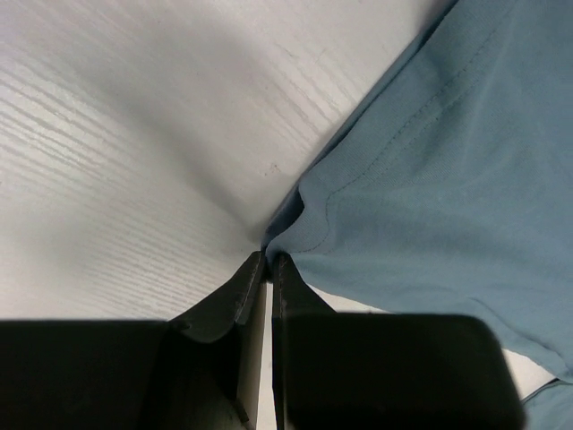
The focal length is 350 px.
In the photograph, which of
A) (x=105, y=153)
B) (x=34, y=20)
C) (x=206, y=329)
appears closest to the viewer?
(x=206, y=329)

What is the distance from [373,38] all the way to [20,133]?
0.385 ft

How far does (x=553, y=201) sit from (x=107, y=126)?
0.224m

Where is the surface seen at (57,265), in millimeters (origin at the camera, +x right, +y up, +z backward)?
(-86, -17, -132)

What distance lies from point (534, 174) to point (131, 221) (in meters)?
0.194

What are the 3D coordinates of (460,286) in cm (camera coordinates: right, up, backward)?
(11.1, -4.1, -21.7)

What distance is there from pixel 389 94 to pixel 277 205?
2.41 inches

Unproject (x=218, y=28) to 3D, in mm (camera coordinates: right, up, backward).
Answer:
(-19, 58, -104)

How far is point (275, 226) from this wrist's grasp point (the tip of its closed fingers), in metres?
0.015

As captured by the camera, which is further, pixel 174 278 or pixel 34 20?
pixel 174 278

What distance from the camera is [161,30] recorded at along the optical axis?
0.330 ft

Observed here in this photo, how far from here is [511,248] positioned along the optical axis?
0.688 feet

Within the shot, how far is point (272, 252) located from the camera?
0.155 meters

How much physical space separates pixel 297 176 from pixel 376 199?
0.041m

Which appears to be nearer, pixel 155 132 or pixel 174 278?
pixel 155 132

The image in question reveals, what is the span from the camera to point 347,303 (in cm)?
19.5

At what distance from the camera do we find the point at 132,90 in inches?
4.22

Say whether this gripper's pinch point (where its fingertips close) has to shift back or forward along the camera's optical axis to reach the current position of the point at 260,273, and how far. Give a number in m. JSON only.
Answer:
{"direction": "back", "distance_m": 0.023}

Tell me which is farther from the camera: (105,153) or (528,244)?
(528,244)

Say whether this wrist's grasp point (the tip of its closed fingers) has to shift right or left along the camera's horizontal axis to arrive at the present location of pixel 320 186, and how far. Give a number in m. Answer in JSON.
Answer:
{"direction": "right", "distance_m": 0.021}

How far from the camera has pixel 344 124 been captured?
0.439 feet

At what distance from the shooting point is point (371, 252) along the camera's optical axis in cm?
17.1

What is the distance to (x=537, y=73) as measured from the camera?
0.146 m

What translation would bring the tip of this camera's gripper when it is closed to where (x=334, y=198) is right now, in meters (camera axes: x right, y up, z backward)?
(0.027, 0.027, -0.002)

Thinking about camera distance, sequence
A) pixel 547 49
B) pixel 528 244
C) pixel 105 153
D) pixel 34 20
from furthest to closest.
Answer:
pixel 528 244, pixel 547 49, pixel 105 153, pixel 34 20

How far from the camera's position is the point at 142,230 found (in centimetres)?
13.4
